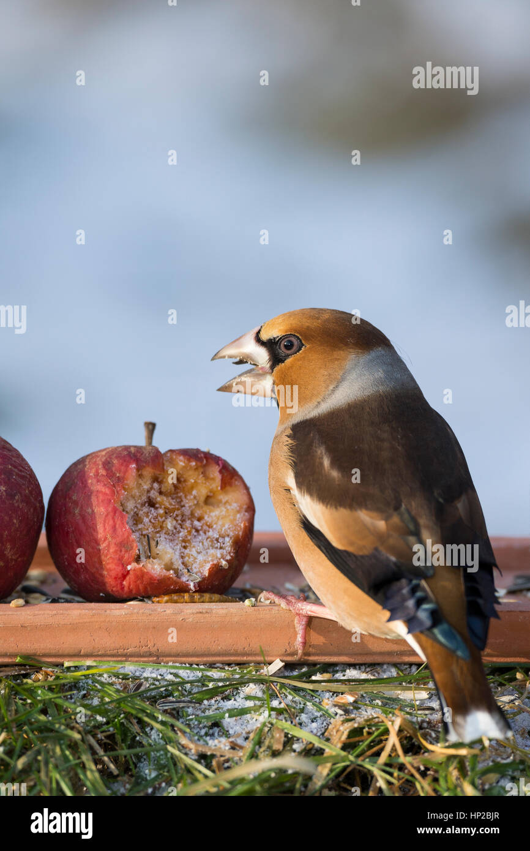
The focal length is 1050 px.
- front-most of the hawfinch at (376, 499), the red apple at (150, 523): hawfinch
- farther target (pixel (257, 661), pixel (476, 703)): pixel (257, 661)
- pixel (425, 451) camera distance (millimeters): 342
